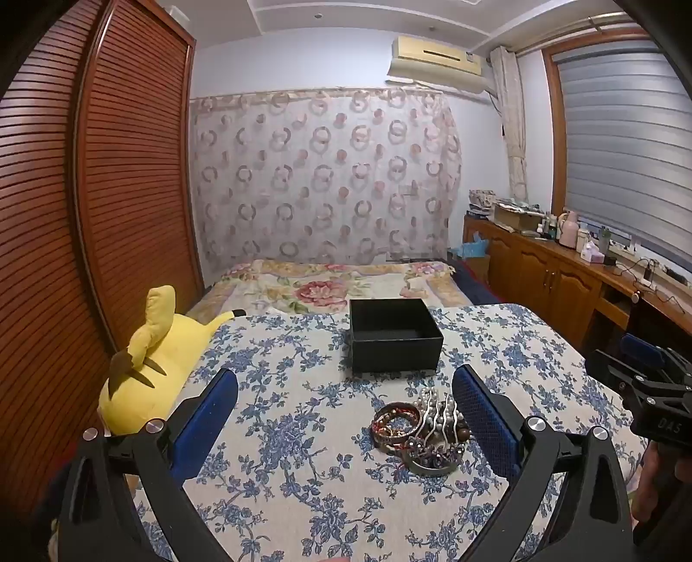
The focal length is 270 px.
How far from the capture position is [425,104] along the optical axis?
5.837 feet

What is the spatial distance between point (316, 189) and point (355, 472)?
210.1 centimetres

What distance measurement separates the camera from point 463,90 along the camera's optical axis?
1.737 meters

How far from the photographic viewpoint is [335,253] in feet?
7.468

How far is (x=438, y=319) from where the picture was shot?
0.503 meters

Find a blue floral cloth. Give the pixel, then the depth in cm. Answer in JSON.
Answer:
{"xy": [302, 453], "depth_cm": 24.6}

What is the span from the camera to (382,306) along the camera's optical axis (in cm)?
46.2

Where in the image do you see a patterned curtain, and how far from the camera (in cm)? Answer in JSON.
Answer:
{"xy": [324, 172], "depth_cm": 198.9}

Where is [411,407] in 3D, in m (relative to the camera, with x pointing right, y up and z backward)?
(0.078, -0.135, -0.288)

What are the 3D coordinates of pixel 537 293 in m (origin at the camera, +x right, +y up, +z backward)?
(1.219, 0.006, -1.370)

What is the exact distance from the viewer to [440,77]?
5.220ft

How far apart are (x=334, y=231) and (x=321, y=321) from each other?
5.880 feet

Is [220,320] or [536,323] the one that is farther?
[220,320]

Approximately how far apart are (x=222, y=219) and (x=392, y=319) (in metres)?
2.056

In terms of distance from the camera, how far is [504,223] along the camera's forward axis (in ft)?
5.634

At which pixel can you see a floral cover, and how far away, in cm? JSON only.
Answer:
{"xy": [328, 285], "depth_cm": 137.1}

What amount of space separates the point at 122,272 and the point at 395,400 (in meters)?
0.885

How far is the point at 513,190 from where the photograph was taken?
182.5cm

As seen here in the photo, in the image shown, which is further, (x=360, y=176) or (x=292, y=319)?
(x=360, y=176)

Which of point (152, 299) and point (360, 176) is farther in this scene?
point (360, 176)
